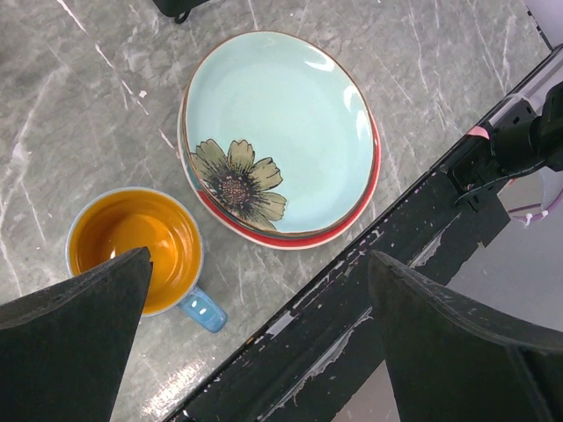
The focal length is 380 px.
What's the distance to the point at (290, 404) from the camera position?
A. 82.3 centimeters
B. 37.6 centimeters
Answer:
B. 37.6 centimeters
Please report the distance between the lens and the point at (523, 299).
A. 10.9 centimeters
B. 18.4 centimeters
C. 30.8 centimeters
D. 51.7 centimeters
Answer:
D. 51.7 centimeters
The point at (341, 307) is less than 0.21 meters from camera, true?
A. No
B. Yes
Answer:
A. No
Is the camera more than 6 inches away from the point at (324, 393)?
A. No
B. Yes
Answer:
B. Yes
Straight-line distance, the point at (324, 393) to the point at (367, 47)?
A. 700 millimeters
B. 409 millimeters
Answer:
B. 409 millimeters
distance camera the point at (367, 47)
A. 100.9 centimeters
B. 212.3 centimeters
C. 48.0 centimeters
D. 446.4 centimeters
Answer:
C. 48.0 centimeters
